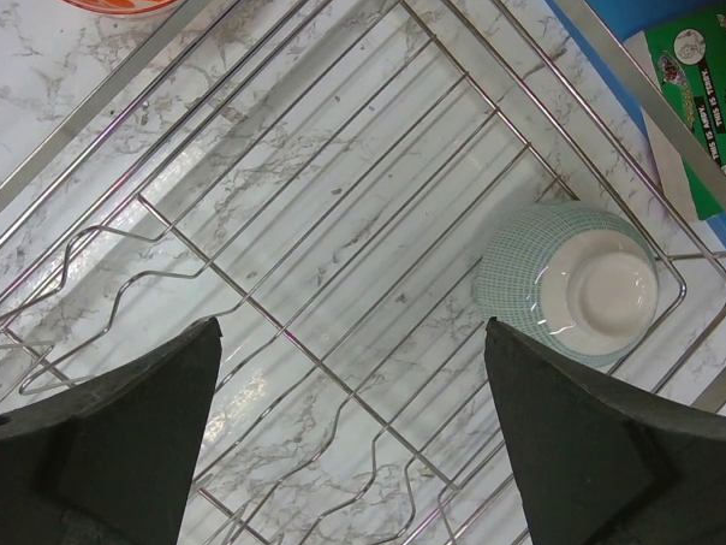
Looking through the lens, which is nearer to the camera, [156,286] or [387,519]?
[156,286]

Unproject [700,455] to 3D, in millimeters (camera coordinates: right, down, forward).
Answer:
(41, 22, 58)

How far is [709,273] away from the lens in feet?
1.164

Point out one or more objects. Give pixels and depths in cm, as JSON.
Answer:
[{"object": "pale green bowl", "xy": [570, 286], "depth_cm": 25.3}]

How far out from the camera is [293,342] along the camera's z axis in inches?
12.30

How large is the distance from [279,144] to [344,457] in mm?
216

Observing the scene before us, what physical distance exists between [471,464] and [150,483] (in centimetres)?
28.9

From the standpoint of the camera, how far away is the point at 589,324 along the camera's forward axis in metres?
0.253

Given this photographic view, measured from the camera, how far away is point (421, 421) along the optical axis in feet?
1.092

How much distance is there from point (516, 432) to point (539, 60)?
0.284 m

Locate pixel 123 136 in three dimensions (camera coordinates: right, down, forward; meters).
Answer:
(-0.149, -0.084, 0.288)

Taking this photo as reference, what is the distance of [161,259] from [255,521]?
7.48 inches

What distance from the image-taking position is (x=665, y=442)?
6.4cm

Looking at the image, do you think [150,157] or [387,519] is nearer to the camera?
[150,157]

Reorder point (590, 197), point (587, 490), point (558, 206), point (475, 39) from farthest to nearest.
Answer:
point (590, 197), point (475, 39), point (558, 206), point (587, 490)

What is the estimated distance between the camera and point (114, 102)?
28.5 centimetres

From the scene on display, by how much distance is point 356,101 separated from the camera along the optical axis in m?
0.306

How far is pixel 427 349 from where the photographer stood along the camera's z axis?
32.8 centimetres
